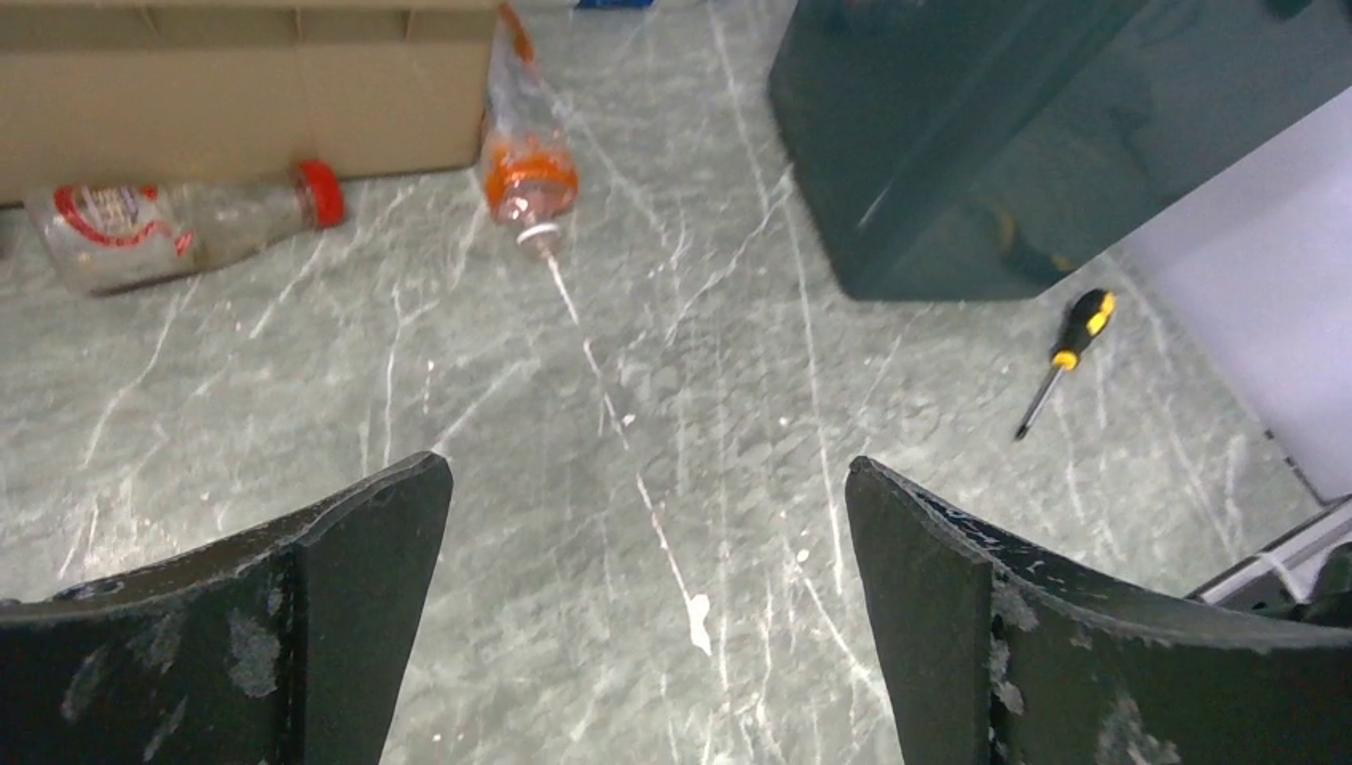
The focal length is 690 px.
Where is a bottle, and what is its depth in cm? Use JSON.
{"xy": [128, 235], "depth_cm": 35.5}
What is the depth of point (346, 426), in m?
0.395
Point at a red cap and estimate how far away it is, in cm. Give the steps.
Location: (326, 192)
Edge pixels: (314, 160), (334, 224)
Size in the image = √((334 − 314)² + (224 − 160)²) = 67 px
True size ≈ 4.0 cm
Depth = focal length × true size / size in the image = 690 × 4.0 / 67 = 41.2 cm
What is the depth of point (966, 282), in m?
0.562
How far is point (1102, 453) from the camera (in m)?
0.563
